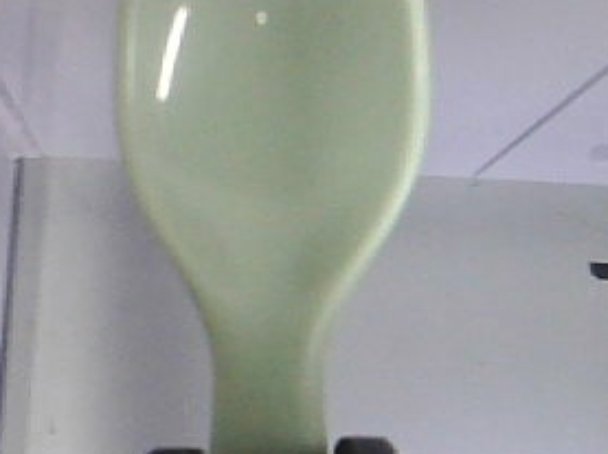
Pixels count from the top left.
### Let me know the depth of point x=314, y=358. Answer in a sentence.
Point x=314, y=358 sits 12.4 cm from the camera.

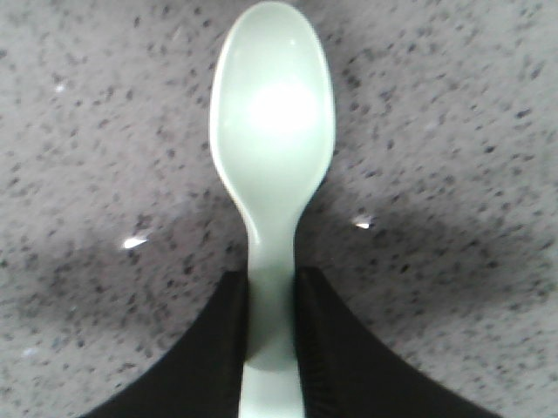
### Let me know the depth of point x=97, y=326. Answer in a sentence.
Point x=97, y=326 sits 13.3 cm from the camera.

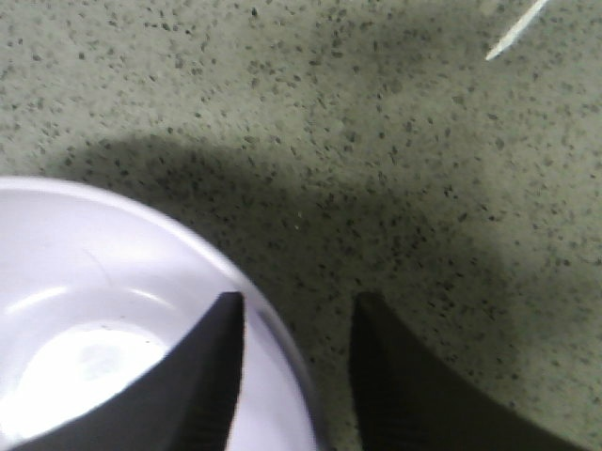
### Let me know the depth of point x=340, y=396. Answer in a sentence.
Point x=340, y=396 sits 15.7 cm from the camera.

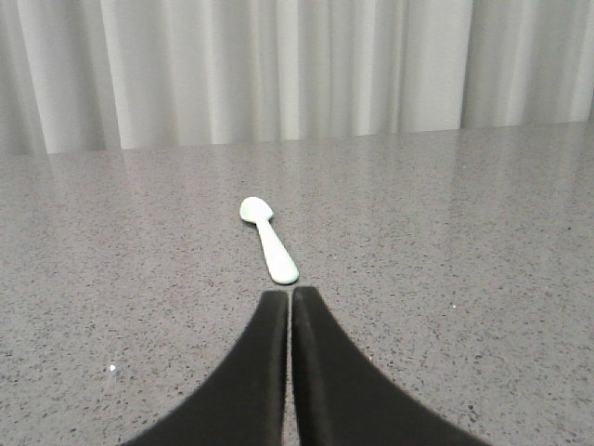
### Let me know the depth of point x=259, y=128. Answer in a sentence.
Point x=259, y=128 sits 80.1 cm from the camera.

